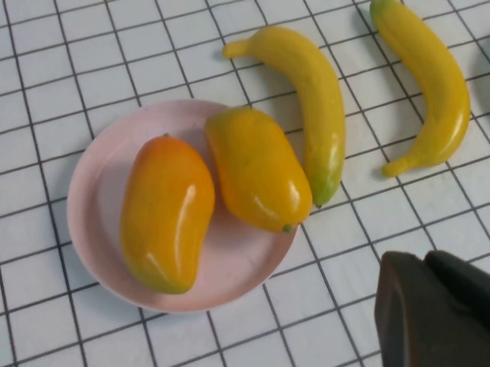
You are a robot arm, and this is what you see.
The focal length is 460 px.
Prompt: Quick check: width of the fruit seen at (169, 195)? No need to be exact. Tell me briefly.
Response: I'd put it at 0.06 m.

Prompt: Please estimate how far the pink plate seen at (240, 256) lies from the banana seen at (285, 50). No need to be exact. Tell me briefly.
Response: About 0.19 m.

